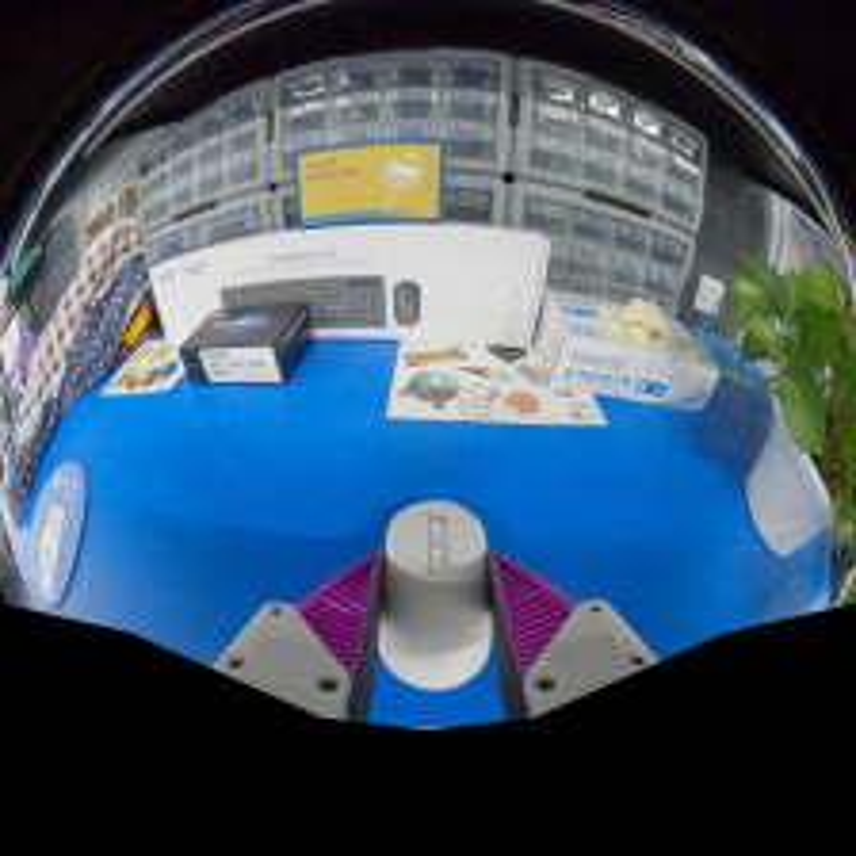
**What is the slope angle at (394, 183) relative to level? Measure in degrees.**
approx. 89 deg

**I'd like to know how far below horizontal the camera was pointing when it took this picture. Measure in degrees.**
approx. 45 deg

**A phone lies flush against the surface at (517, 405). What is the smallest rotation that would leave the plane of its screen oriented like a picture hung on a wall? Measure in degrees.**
approx. 89 deg

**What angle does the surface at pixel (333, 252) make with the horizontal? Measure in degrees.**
approx. 88 deg

